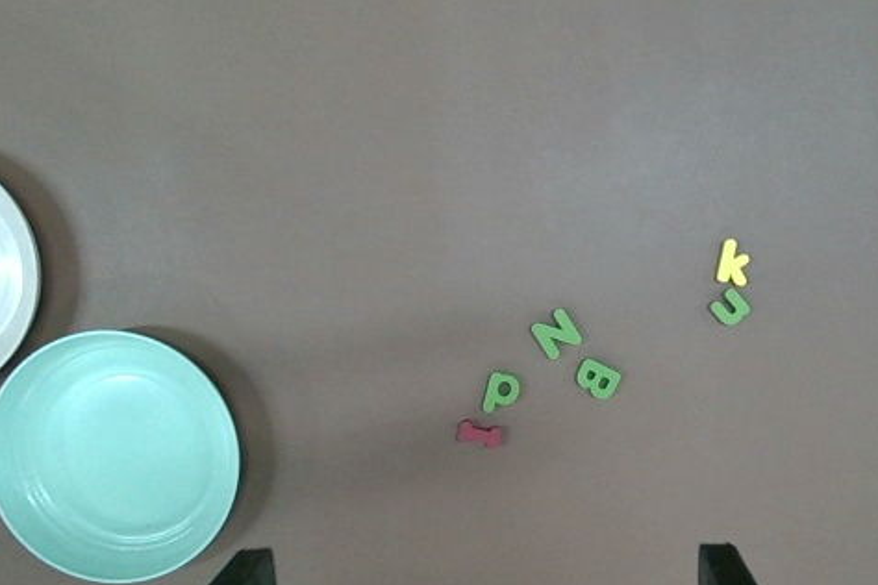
Given the gripper's current pointing direction, how far ahead of the fingertips is the green letter at column 599, row 380?
Answer: ~38.9 cm
Is the green letter at column 599, row 380 left or right of the gripper, and by how much?
Answer: right: 6.4 cm
